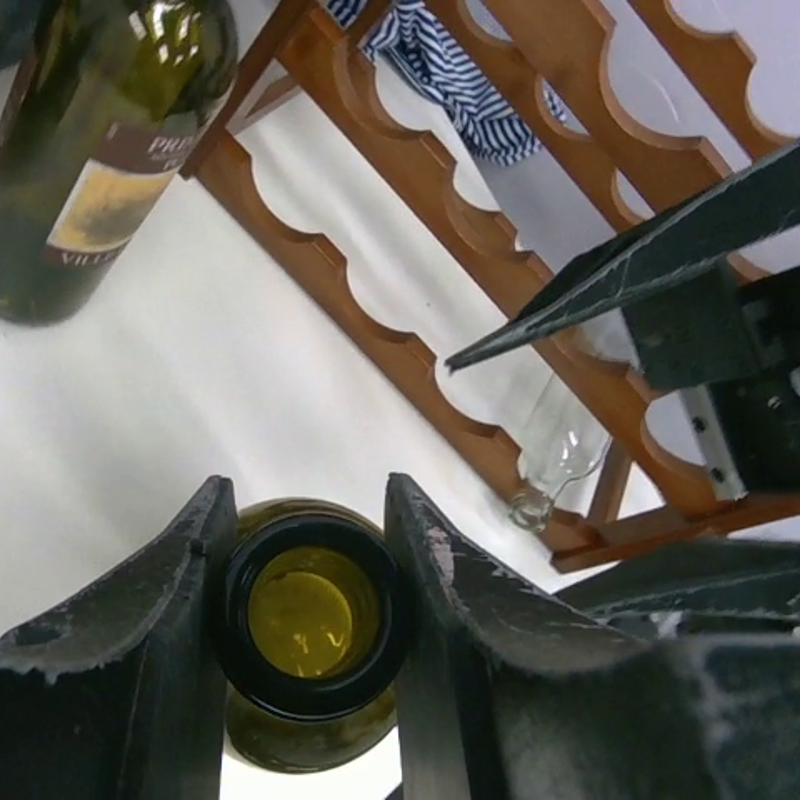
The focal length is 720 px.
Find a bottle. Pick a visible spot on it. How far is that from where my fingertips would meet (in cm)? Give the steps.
Where the fingertips would meet: at (313, 492), depth ≈ 14.9 cm
Bottle: at (122, 82), depth ≈ 25.8 cm
Forward = object depth - fingertip depth = 25.8 - 14.9 = 10.9 cm
Right of the fingertips ≈ -7.0 cm
Down from the fingertips ≈ -13.3 cm
Straight-line distance = √(forward² + right² + down²) = √(10.9² + (-7.0)² + (-13.3)²) = 18.6 cm
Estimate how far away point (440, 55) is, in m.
0.722
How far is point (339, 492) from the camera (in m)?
0.477
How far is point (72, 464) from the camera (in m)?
0.381
